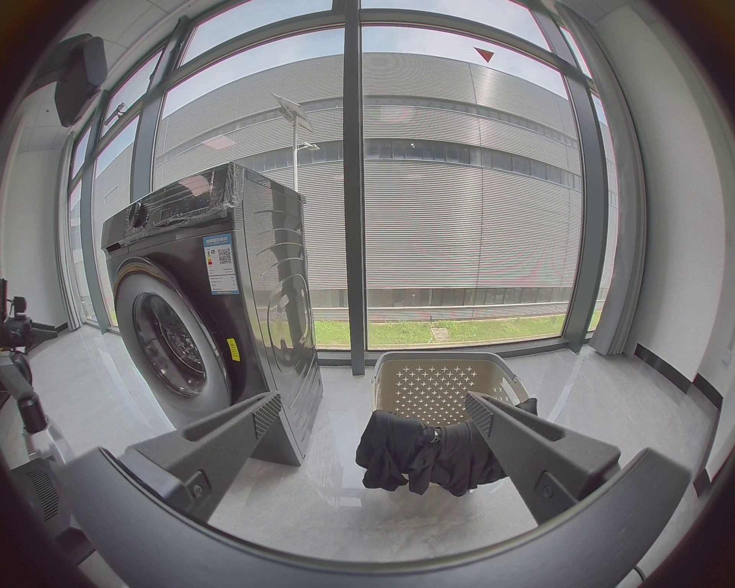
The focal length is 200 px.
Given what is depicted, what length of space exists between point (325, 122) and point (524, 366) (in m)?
1.649

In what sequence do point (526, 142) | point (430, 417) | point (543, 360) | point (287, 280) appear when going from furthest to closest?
point (543, 360)
point (526, 142)
point (430, 417)
point (287, 280)

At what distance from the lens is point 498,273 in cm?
95.1

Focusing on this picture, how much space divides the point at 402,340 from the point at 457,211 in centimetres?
72.6

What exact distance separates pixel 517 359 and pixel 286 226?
52.87 inches

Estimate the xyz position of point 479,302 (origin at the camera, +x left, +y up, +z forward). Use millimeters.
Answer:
(-608, -44, 1004)

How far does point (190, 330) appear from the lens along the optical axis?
31.4cm

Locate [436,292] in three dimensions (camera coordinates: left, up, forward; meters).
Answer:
(-0.352, 0.010, 0.991)

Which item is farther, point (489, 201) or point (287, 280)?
point (489, 201)

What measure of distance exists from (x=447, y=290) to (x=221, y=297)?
0.956 meters

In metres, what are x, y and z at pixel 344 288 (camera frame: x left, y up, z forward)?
(0.117, 0.027, 0.979)

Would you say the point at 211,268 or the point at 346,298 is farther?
the point at 346,298

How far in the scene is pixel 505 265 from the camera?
936 mm

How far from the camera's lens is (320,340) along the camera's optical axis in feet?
3.543

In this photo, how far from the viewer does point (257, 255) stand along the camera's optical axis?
1.178 feet

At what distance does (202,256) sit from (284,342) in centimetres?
27.9

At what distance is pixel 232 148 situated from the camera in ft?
2.530

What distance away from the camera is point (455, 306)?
1.013m

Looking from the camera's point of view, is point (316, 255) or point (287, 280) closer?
point (287, 280)

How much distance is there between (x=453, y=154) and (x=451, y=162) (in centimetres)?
4.4

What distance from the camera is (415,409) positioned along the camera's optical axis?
588 millimetres

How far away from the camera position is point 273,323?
42.5 cm

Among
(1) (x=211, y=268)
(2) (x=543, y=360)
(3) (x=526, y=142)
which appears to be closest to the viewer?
(1) (x=211, y=268)
